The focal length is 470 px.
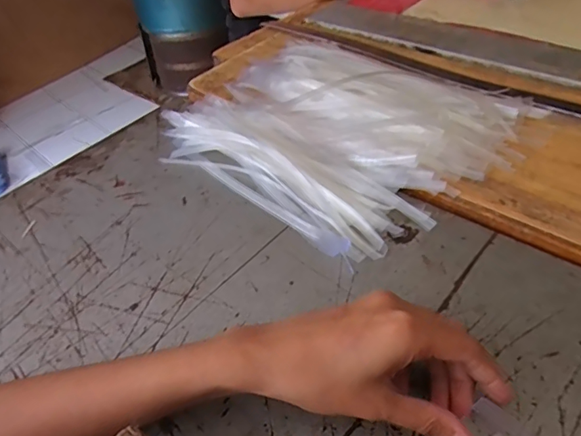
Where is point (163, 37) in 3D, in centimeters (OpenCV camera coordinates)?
(-55.0, -78.2, 203.8)

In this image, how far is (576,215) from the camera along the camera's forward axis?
0.35m

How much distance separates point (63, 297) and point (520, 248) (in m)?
0.34

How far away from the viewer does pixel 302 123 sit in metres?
0.46

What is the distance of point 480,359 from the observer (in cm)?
24.1

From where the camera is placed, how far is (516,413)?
260 millimetres

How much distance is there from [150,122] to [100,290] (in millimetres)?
235

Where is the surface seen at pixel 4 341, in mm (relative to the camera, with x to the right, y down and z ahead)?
(-201, 87, 330)

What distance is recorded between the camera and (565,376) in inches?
10.76

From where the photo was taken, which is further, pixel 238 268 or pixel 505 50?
pixel 505 50

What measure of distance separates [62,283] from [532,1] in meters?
0.67

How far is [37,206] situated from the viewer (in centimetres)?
43.7

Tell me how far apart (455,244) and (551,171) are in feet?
0.36

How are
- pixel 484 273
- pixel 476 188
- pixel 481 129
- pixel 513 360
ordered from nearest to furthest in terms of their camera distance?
pixel 513 360
pixel 484 273
pixel 476 188
pixel 481 129

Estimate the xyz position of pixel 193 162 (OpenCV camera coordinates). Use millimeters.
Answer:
(-94, -54, 456)

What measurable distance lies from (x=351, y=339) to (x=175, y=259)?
0.19 metres

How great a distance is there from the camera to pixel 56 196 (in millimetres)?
452

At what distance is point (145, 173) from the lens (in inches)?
17.98

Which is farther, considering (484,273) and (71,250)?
(71,250)

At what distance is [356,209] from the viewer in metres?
0.38

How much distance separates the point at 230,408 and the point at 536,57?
485mm

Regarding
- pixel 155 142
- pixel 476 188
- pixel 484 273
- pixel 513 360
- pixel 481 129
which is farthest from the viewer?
pixel 155 142

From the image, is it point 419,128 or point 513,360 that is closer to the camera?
point 513,360
